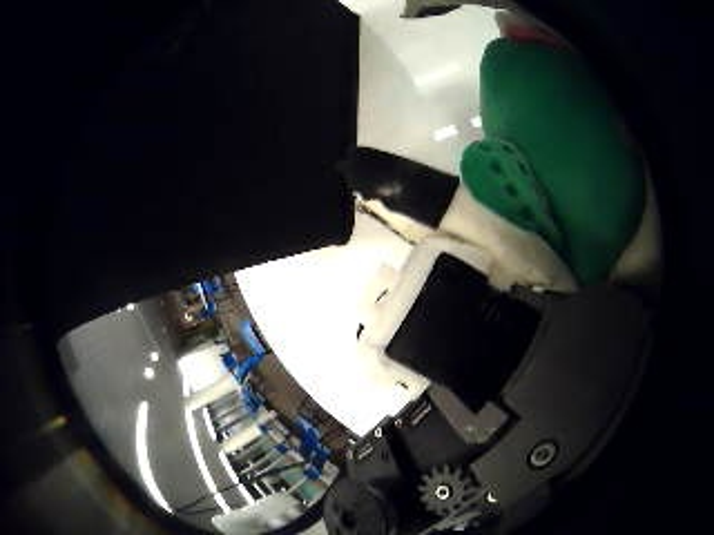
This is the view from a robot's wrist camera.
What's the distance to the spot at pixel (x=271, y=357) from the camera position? Estimated at 277.9 cm.
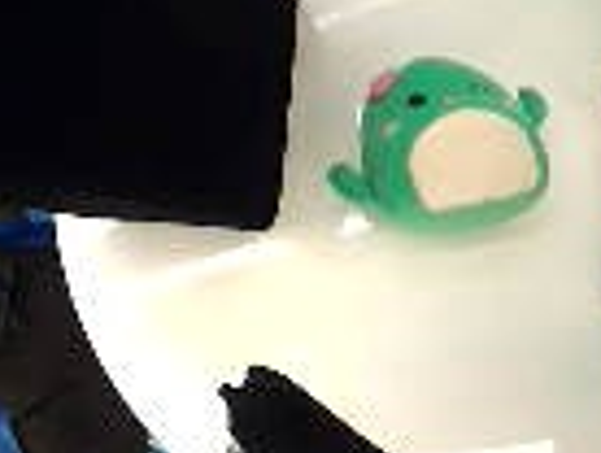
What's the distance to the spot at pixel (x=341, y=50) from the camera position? Estimated at 32.5 cm.
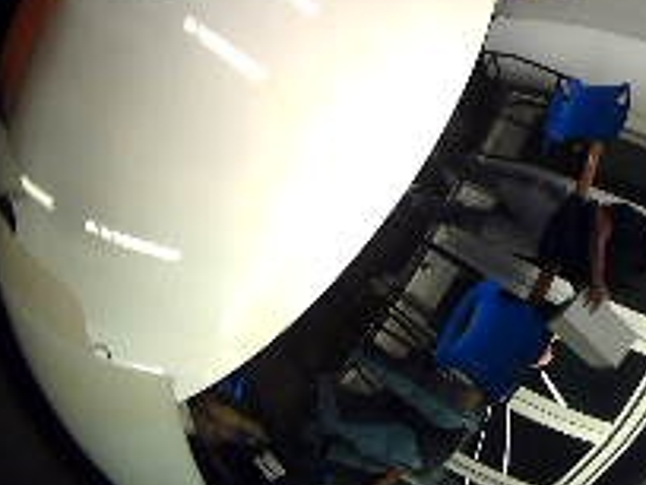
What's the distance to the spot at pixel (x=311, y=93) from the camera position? Estimated at 14.3 cm.
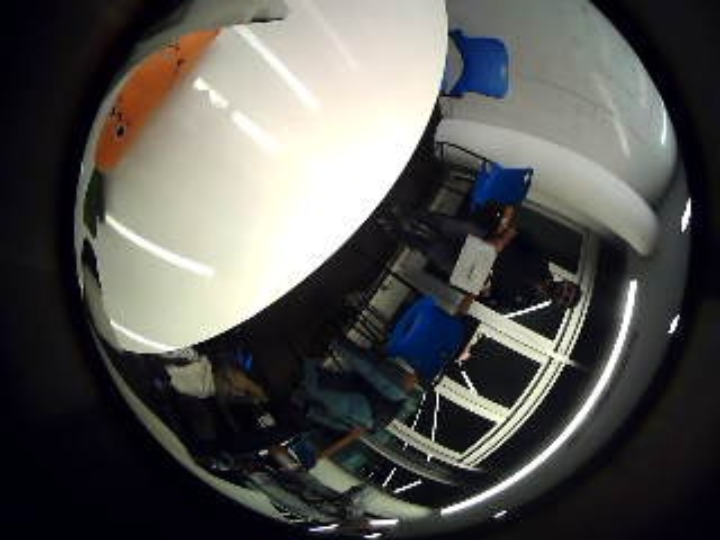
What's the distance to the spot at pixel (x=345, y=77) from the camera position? Estimated at 17.2 cm.
